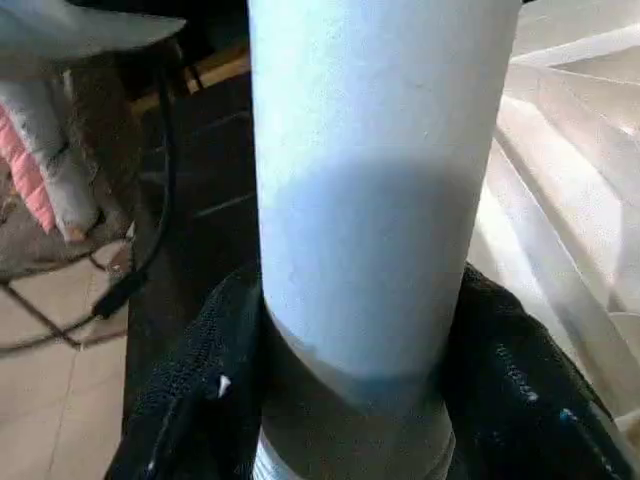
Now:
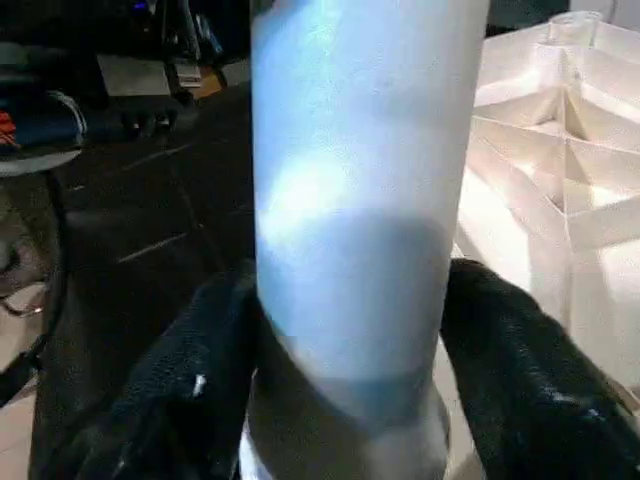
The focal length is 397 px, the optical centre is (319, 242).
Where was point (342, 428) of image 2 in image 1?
moved
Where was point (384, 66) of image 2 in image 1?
out of view
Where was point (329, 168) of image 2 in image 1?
moved
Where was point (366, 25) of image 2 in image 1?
out of view
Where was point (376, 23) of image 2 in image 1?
out of view
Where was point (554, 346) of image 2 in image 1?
on the gripper
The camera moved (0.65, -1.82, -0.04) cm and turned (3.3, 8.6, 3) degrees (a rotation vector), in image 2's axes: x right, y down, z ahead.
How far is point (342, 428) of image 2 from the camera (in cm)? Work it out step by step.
Match in image 1: it moved, so can't triangulate
Depth ≈ 7.7 cm
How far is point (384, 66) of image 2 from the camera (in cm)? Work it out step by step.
Match in image 1: out of view, so can't triangulate
Depth ≈ 5.8 cm
